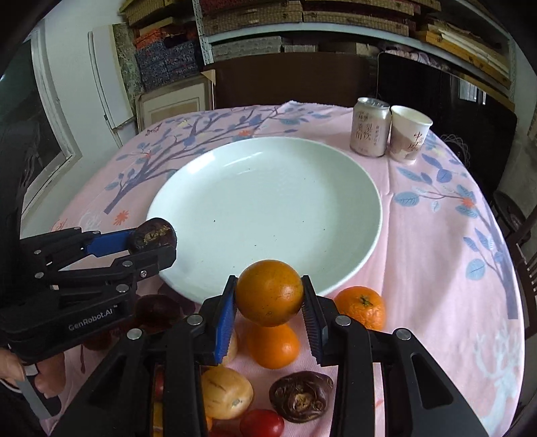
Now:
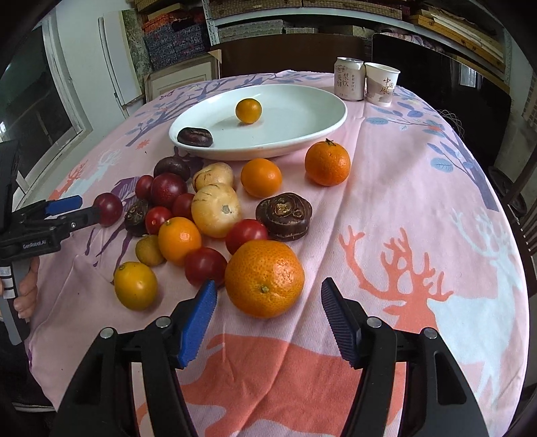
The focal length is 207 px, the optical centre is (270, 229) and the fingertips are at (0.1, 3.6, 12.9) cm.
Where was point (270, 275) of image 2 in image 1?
out of view
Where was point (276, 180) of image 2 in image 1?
[292, 352]
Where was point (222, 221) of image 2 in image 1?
[233, 410]
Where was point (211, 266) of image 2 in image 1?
out of view
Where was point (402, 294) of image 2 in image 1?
out of view
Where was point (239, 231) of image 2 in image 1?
[254, 430]
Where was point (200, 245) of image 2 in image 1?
[212, 425]
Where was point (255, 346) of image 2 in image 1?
out of view
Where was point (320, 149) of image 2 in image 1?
[352, 312]
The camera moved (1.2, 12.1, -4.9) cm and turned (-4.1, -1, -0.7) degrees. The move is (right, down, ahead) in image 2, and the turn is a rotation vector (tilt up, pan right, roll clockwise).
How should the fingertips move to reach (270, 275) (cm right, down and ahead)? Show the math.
In image 1: out of view, so can't triangulate
Estimated depth ≈ 10.5 cm
Right of the camera = (x - centre x) · depth / focal length = (270 - 270) · 10.5 / 207 = 0.0 cm
Down from the camera = (y - centre y) · depth / focal length = (275 - 229) · 10.5 / 207 = 2.3 cm
Offset = (right, down, depth) - fingertips = (0.0, 2.3, 10.5) - (0.1, 3.6, 12.9) = (-0.1, -1.3, -2.4) cm
Is that point where the fingertips would close? no
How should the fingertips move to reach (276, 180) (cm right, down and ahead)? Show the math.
In image 1: (292, 352)
Lens distortion: too large to triangulate
Estimated depth ≈ 17.7 cm
Right of the camera = (x - centre x) · depth / focal length = (276 - 270) · 17.7 / 207 = 0.5 cm
Down from the camera = (y - centre y) · depth / focal length = (180 - 229) · 17.7 / 207 = -4.2 cm
Offset = (right, down, depth) - fingertips = (0.5, -4.2, 17.7) - (0.1, 3.6, 12.9) = (0.4, -7.8, 4.8) cm
Is that point where the fingertips would close? no
